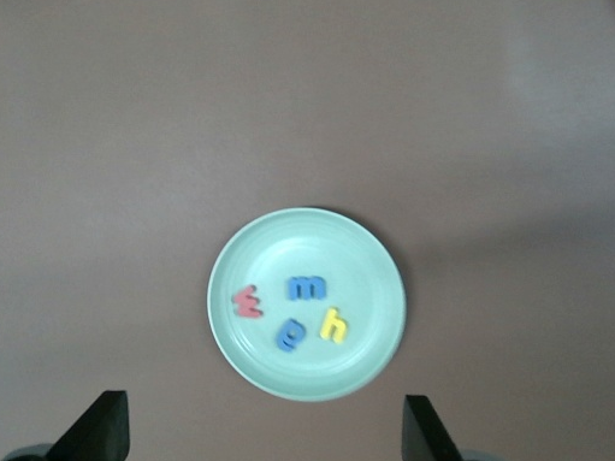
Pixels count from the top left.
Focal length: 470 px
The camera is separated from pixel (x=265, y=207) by 0.490 m.
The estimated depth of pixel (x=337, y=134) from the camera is 0.476 m.
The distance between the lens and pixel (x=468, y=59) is 0.458 m.
